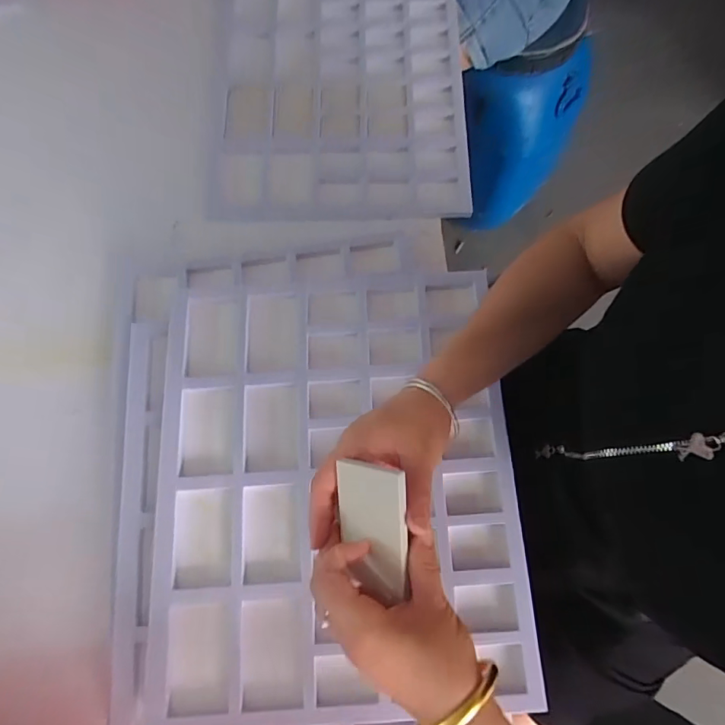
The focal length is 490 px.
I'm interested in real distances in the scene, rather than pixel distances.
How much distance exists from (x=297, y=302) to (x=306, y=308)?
0.012m

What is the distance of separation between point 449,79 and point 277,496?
596 millimetres

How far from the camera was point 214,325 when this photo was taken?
0.531 m

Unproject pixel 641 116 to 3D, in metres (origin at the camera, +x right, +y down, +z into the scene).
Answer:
(0.917, -0.806, 1.603)

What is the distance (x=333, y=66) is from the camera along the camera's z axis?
27.69 inches

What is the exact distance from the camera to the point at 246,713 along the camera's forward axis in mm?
412

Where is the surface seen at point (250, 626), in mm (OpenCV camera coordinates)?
(-103, 243, 438)

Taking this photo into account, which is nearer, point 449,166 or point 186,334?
point 186,334

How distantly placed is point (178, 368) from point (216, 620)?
25.0 centimetres

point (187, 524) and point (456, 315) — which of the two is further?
point (456, 315)

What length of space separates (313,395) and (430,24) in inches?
23.01

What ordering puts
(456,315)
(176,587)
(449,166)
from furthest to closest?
(449,166) > (456,315) > (176,587)

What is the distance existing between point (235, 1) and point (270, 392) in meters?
0.655

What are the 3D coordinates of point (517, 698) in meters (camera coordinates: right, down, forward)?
(0.136, 0.295, 0.405)

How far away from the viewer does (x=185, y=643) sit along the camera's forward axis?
0.437m

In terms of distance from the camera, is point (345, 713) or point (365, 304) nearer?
point (345, 713)

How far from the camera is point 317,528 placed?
1.116 ft

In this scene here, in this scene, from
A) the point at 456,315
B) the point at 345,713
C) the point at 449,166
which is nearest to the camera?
the point at 345,713

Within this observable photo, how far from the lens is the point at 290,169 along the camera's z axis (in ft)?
2.133

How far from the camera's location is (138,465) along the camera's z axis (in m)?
0.499

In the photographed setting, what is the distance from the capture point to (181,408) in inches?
19.93

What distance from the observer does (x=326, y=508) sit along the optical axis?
34.2 centimetres

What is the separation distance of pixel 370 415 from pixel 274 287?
247 millimetres
